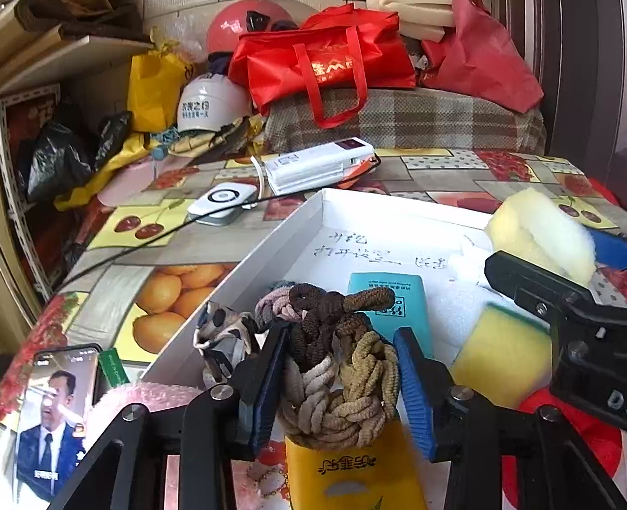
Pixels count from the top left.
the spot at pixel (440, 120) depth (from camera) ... 63.0 cm
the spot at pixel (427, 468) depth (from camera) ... 11.3 cm
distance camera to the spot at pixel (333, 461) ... 9.9 cm
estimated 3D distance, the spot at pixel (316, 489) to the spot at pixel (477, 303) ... 18.0 cm
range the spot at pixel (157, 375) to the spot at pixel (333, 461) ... 9.0 cm
